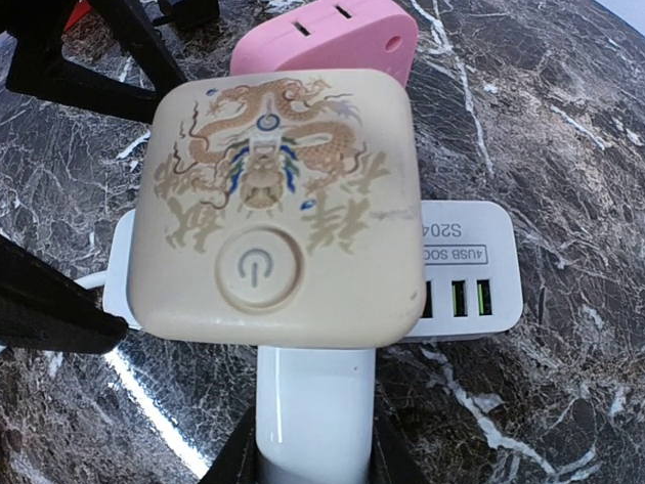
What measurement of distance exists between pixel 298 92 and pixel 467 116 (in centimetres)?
14.0

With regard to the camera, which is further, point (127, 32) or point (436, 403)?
point (436, 403)

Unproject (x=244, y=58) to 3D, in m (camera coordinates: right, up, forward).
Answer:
(-0.019, 0.045, 0.078)

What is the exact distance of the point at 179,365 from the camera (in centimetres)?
14.0

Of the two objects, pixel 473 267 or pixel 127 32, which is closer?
pixel 127 32

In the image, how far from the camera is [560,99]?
17.2 cm

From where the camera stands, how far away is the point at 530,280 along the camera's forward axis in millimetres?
140

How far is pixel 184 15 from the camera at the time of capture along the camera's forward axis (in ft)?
0.67

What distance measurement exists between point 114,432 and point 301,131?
0.16 metres

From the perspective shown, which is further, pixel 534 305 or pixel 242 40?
pixel 534 305

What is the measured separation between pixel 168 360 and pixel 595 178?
0.24 m

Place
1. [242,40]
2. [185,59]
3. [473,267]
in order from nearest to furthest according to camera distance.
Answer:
[242,40]
[473,267]
[185,59]

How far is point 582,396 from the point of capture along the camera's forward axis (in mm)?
119

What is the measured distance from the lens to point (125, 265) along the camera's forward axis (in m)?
0.12

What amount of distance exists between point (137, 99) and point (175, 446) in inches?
5.59

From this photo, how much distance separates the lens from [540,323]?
5.23 inches

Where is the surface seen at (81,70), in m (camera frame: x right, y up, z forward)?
(-0.087, 0.063, 0.096)

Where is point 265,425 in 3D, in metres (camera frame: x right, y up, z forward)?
(-0.012, -0.040, 0.070)

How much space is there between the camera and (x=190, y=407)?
5.27 inches

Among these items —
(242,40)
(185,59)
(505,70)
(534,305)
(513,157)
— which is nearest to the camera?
(242,40)

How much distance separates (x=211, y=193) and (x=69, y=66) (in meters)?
0.10

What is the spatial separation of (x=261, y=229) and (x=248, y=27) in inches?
8.57

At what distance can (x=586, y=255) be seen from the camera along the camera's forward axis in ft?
0.46
